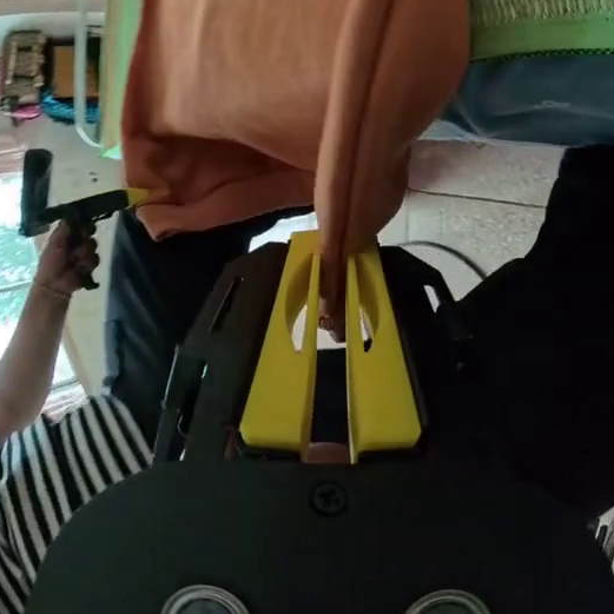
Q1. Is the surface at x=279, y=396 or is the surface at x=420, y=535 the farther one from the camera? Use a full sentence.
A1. Of the surface at x=279, y=396 and the surface at x=420, y=535, the one sitting further away is the surface at x=279, y=396.

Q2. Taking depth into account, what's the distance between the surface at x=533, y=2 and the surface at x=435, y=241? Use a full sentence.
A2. As the crow flies, the surface at x=533, y=2 to the surface at x=435, y=241 is 74.4 cm.

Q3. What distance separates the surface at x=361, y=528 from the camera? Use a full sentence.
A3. The distance between the camera and the surface at x=361, y=528 comes out to 4.8 cm.

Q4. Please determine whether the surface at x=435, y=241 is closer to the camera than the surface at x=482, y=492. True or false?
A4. False.

